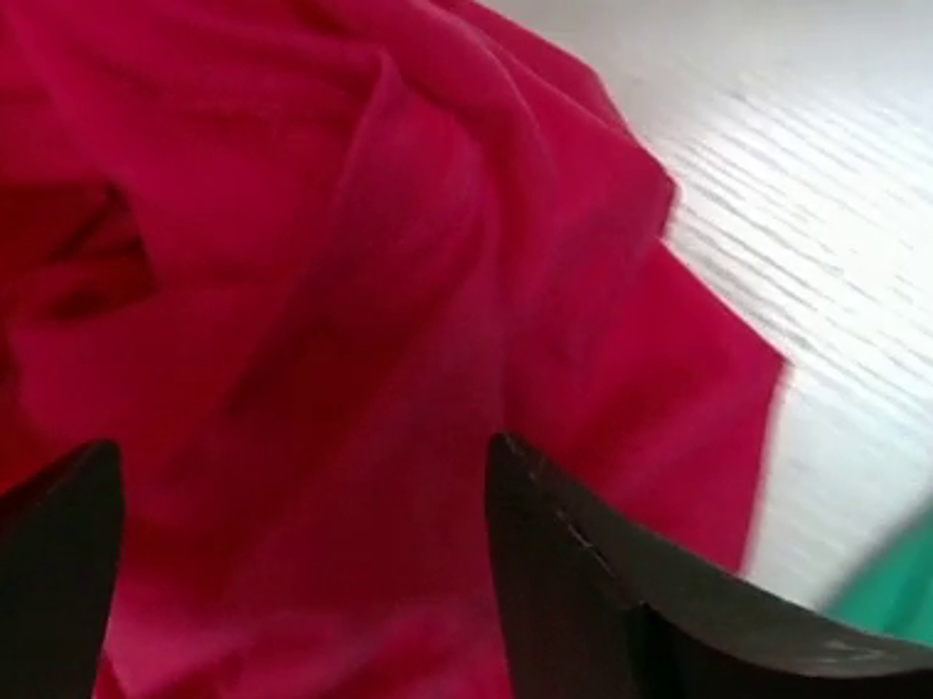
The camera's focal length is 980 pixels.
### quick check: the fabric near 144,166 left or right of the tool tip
left

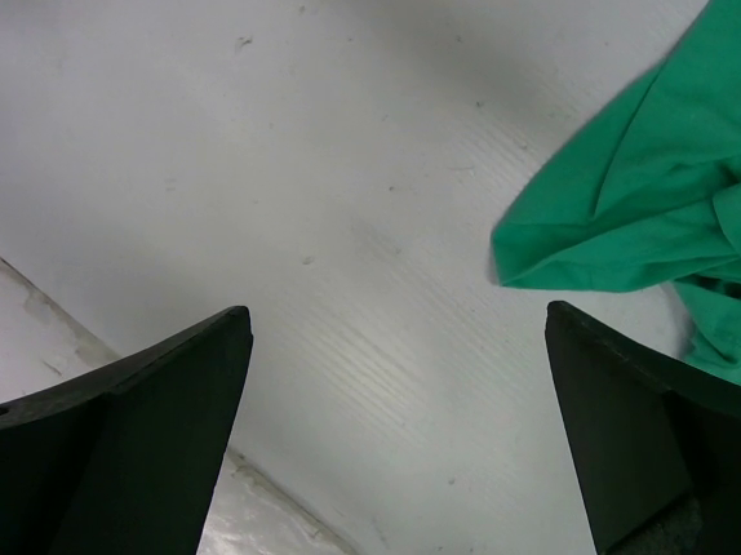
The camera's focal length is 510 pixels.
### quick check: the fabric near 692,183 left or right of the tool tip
right

